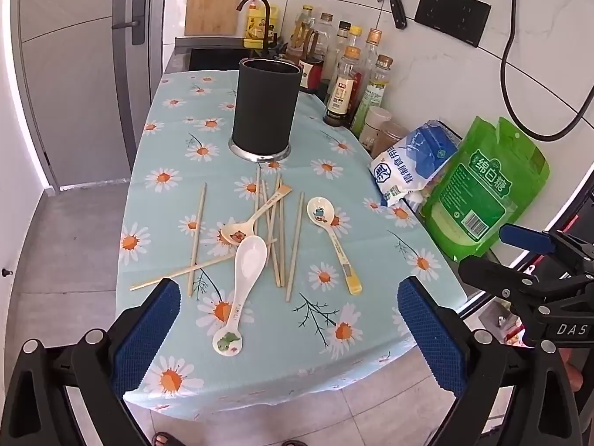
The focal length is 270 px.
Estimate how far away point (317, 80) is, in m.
0.748
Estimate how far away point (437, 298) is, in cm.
33.1
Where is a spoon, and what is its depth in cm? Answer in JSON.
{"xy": [320, 209], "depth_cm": 41.0}
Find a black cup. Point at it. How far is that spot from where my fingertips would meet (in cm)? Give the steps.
Where the fingertips would meet: pixel (291, 275), depth ≈ 13.1 cm
Black cup: pixel (267, 83), depth ≈ 38.6 cm
Ahead = object depth - fingertip depth = 38.6 - 13.1 = 25.5 cm
Right of the fingertips ≈ -3.8 cm
Down from the fingertips ≈ -22.3 cm
Straight-line distance = √(ahead² + right² + down²) = √(25.5² + (-3.8)² + (-22.3)²) = 34.1 cm
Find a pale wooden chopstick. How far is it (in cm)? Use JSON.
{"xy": [298, 223], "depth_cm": 38.7}
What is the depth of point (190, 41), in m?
1.070
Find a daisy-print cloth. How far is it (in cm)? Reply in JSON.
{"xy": [325, 339], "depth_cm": 27.1}
